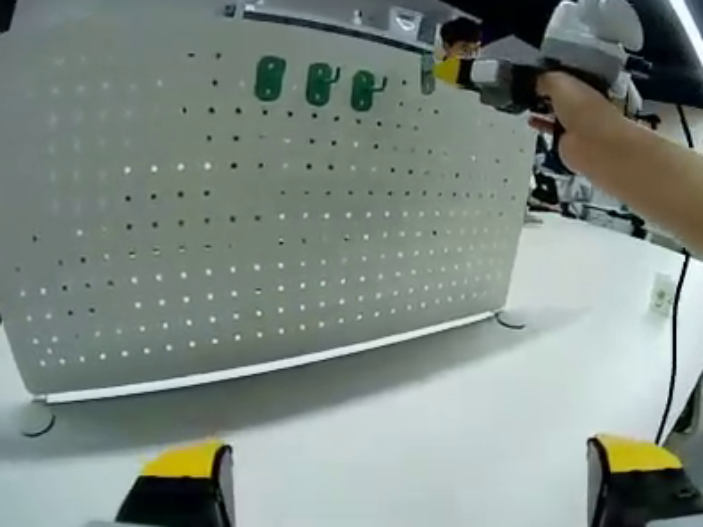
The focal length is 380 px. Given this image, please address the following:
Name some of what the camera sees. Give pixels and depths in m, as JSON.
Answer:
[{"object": "white table", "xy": [419, 406], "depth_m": 0.377}, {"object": "white perforated mounting plate", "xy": [241, 209], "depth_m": 0.353}, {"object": "paper cup", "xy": [661, 292], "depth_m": 0.626}]

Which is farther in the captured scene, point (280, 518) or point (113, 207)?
point (113, 207)

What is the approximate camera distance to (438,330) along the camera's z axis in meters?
0.54

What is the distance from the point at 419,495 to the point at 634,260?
1276mm

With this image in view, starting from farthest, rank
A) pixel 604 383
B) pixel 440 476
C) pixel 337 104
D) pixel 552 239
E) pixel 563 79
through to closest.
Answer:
pixel 552 239, pixel 604 383, pixel 337 104, pixel 440 476, pixel 563 79

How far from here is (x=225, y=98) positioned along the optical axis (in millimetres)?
308

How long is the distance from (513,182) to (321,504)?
1.636 ft

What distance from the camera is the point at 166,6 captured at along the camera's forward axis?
2.02m

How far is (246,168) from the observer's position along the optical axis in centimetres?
34.1

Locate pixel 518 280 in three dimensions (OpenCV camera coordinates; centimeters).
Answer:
(37.5, 3.8, 78.9)

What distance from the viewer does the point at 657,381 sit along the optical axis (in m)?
0.39

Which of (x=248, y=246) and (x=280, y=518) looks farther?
(x=248, y=246)

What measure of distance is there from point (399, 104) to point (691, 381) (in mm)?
590

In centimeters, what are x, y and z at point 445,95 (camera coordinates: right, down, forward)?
(10.9, -20.6, 41.7)

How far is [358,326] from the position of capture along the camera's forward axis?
1.545ft

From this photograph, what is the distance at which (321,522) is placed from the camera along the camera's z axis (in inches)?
9.25

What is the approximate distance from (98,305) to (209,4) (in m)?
2.82

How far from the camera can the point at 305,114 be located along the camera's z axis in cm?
35.0
